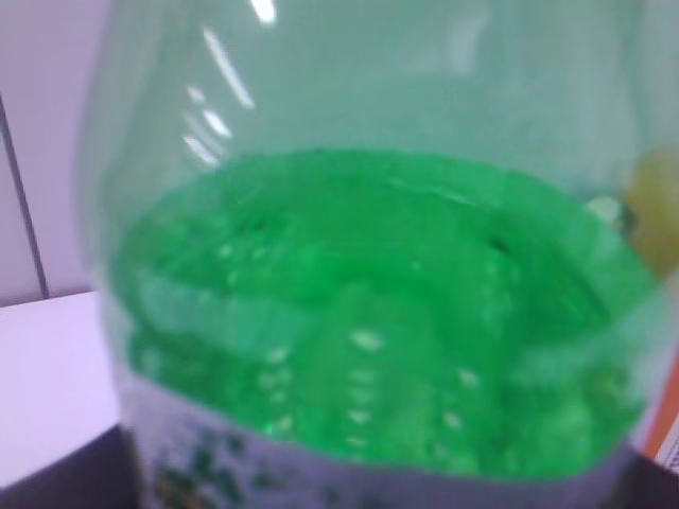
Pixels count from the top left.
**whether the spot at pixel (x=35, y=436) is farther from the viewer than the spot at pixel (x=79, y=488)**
yes

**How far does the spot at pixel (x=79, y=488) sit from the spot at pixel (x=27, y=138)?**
22.8cm

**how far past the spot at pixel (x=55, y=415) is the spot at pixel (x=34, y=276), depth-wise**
9.2cm

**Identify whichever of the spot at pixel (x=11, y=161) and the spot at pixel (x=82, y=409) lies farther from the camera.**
the spot at pixel (x=11, y=161)

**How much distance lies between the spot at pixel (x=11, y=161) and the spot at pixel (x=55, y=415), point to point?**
14.3cm

